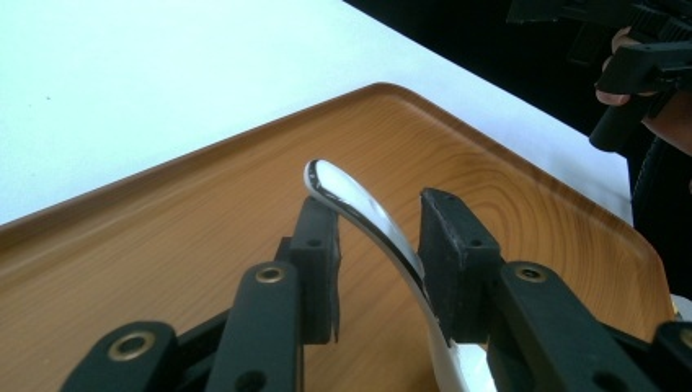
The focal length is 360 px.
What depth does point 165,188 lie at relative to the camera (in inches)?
6.77

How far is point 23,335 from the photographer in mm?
112

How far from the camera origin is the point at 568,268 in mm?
234

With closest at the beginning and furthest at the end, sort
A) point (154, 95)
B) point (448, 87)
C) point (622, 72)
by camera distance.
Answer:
point (622, 72) → point (154, 95) → point (448, 87)

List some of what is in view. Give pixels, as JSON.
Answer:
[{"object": "handle", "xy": [359, 203]}]

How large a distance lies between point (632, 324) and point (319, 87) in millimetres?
282

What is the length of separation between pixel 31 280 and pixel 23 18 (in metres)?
0.22

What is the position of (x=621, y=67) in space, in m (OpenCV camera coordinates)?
(0.132, -0.062, 0.169)

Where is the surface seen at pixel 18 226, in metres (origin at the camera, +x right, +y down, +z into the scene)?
(-0.119, 0.011, 0.128)

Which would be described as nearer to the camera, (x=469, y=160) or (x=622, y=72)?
(x=622, y=72)

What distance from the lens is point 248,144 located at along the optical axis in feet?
0.70

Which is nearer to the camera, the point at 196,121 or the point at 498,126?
the point at 196,121

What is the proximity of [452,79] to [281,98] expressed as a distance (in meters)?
0.27

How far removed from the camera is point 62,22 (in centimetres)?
25.3

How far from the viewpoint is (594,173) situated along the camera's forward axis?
379 mm

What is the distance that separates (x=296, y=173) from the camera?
0.21 m

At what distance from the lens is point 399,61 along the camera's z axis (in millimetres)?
433

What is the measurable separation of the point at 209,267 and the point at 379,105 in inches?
8.68
